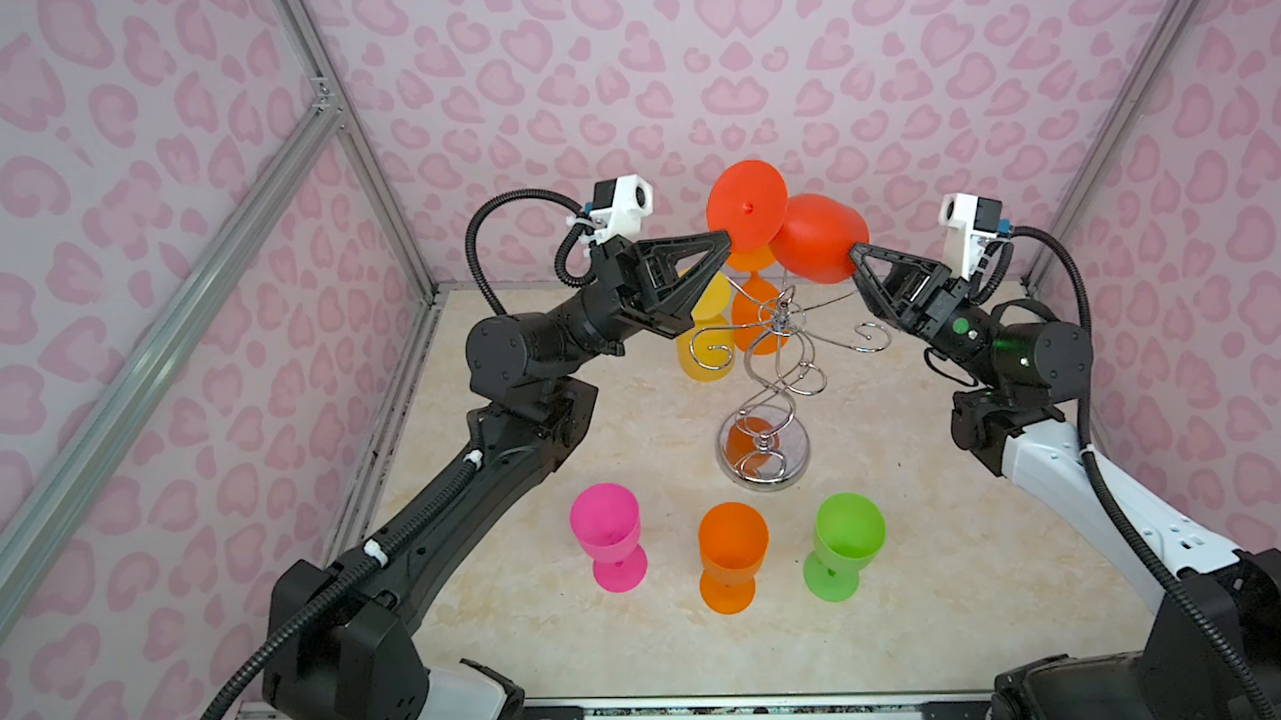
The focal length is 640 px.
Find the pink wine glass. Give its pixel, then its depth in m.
(605, 518), 0.792 m
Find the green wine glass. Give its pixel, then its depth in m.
(851, 533), 0.807 m
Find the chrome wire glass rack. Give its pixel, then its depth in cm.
(763, 446), 98.4 cm
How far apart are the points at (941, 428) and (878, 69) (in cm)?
56.6
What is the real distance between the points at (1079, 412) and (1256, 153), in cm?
49.2
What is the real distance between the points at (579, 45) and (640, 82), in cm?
10.3
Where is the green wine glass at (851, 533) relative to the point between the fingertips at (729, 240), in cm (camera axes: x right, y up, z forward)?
16.9, -32.7, 28.6
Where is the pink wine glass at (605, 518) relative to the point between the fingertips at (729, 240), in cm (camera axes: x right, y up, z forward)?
-14.0, -30.5, 27.2
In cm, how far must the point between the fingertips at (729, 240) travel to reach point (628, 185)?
11.1
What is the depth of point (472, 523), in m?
0.575
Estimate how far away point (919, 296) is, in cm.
57.4
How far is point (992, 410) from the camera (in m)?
0.610
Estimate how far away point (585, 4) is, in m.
0.878
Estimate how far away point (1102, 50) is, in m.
0.921
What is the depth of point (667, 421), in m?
1.035
